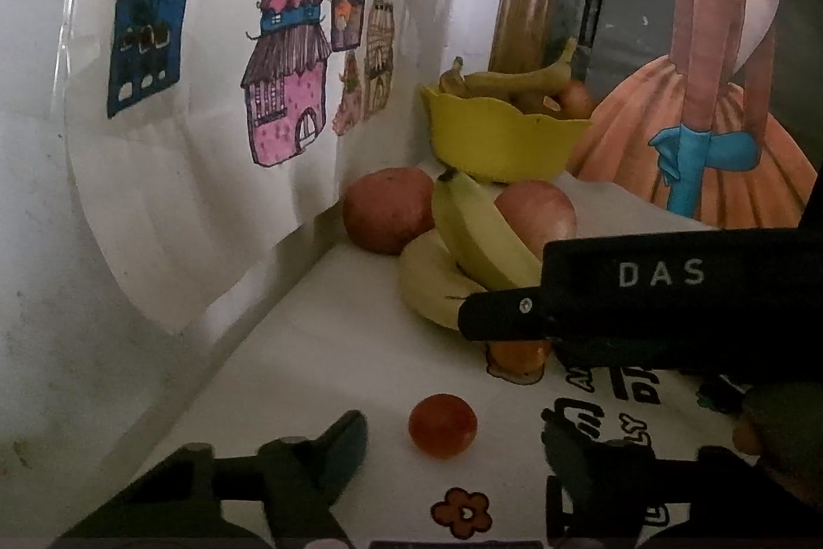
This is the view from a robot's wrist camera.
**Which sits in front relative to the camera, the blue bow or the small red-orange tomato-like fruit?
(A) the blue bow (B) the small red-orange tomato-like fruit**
(B)

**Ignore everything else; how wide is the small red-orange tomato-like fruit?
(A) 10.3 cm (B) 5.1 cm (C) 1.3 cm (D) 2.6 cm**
(D)

